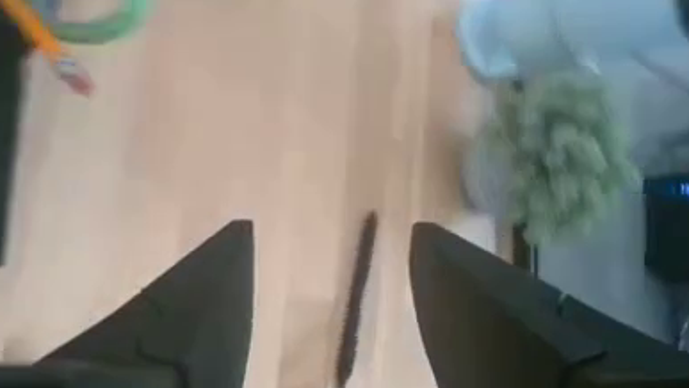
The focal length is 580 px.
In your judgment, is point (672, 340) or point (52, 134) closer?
point (52, 134)

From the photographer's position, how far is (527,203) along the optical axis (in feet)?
1.681

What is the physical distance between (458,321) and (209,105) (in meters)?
0.345

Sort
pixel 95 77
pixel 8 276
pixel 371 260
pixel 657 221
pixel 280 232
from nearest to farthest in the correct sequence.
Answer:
1. pixel 8 276
2. pixel 95 77
3. pixel 280 232
4. pixel 371 260
5. pixel 657 221

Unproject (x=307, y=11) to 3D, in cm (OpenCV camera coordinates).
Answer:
(-3.2, -15.3, 47.5)

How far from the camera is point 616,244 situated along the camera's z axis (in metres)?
2.423

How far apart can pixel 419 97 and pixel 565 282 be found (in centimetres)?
176.9

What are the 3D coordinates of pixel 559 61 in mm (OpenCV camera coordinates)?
(202, -126, 561)

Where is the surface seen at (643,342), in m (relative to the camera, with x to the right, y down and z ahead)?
(0.033, 0.016, 0.068)

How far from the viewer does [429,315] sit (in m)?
0.098

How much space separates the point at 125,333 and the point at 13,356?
29.9 cm

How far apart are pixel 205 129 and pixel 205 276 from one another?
338 mm

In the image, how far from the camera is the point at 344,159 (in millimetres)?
485

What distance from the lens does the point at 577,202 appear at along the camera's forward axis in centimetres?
51.0

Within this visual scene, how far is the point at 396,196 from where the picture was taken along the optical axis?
0.520 meters

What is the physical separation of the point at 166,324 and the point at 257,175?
365 mm

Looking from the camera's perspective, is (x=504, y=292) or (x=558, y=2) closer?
(x=504, y=292)

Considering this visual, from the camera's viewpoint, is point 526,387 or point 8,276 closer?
point 526,387

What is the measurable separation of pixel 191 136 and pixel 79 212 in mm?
93

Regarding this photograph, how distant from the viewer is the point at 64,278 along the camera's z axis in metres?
0.326

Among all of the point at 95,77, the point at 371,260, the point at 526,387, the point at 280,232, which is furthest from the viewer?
the point at 371,260

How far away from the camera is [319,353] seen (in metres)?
0.445

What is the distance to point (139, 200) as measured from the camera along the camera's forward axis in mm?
362
